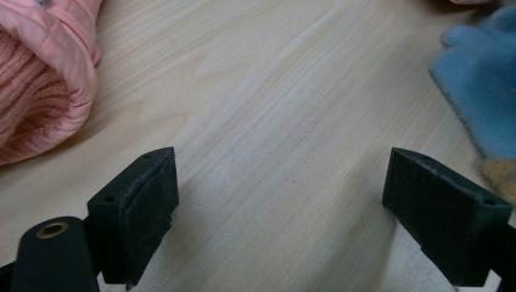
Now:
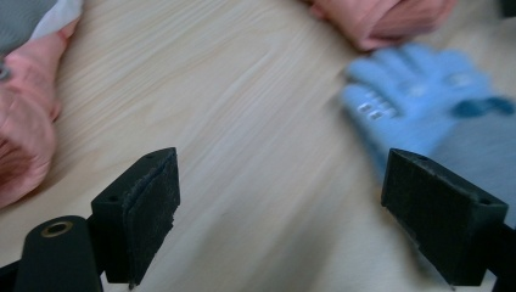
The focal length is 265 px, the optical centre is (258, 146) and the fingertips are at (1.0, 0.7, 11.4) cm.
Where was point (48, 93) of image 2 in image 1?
[90, 30]
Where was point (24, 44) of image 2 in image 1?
out of view
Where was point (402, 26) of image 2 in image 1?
out of view
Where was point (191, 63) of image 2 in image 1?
[247, 15]
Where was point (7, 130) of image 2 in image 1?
[47, 52]
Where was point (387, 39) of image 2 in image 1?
out of view
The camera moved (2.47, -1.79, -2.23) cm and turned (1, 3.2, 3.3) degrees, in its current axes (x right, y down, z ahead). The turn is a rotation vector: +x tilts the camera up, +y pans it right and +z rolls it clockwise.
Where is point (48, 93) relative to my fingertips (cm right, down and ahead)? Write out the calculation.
In image 1: (90, 30)
Lens distortion: small
With the camera's turn undone = (90, 30) rotated by (-1, -3.2, -3.3) degrees = (63, 42)
Shift in y = 42 − 93 = -51 px
Pixels from centre = 42 − 146 = -104 px
Depth = (focal length × move down − pixels from centre × move ahead) ÷ shift = (265 × (-1.79) − (-104) × (-2.23)) ÷ (-51) = (-474.35 − 231.92) ÷ (-51) = -706.27 ÷ (-51) = 13.8 cm
Right of the camera ≈ -11.1 cm
Down from the camera ≈ -2.8 cm
From the fingertips = (right, down, depth) − fingertips = (-11.1, -2.8, 13.8) − (1.0, 0.7, 11.4) = (-12.1, -3.5, 2.4) cm
If I closed now, would that point be between the fingertips? no
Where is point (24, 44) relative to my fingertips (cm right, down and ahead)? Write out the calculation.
In image 1: out of view, so can't triangulate
Depth ≈ 14.0 cm
Right of the camera = (x − centre x) × depth ÷ focal length = (24 − 258) × 14.0 ÷ 265 = -12.4 cm
Down from the camera = (y − centre y) × depth ÷ focal length = (44 − 146) × 14.0 ÷ 265 = -5.4 cm
From the fingertips = (right, down, depth) − fingertips = (-12.4, -5.4, 14.0) − (1.0, 0.7, 11.4) = (-13.4, -6.1, 2.6) cm
If I closed now, would that point be between the fingertips? no
